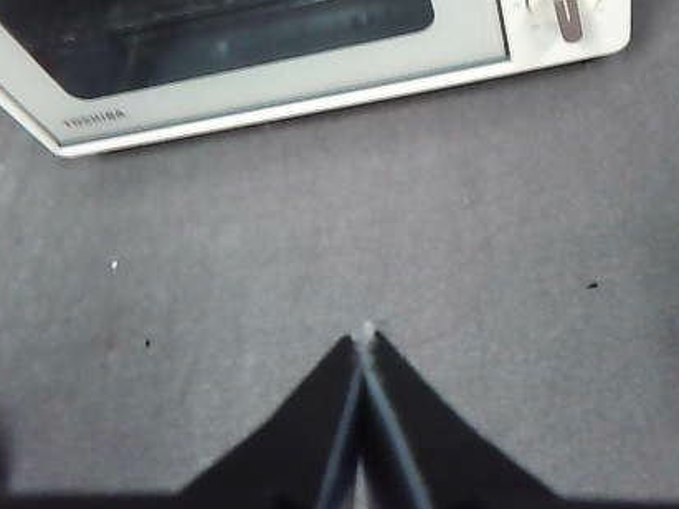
The spot at pixel (541, 185): less than 80 centimetres from camera? Return JSON.
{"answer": true}

I'm trying to figure out how much farther back the spot at pixel (479, 75) is than the spot at pixel (641, 442). Any idea? In cm, please. Return JSON.
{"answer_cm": 8.4}

delta depth the spot at pixel (149, 362) vs the spot at pixel (504, 352)? In cm, please. Return JSON.
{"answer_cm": 5.8}

What is the Euclidean distance between the spot at pixel (504, 352) and the spot at pixel (541, 185)? In cm, please. Return JSON.
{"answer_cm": 9.9}

In three-dimensional space, how far apart are the spot at pixel (479, 75) and the spot at pixel (641, 442)? In cm, please. Return JSON.
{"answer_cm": 21.1}

Can you tell if the spot at pixel (243, 380) is closer to the camera than the spot at pixel (205, 154)? Return JSON.
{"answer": true}

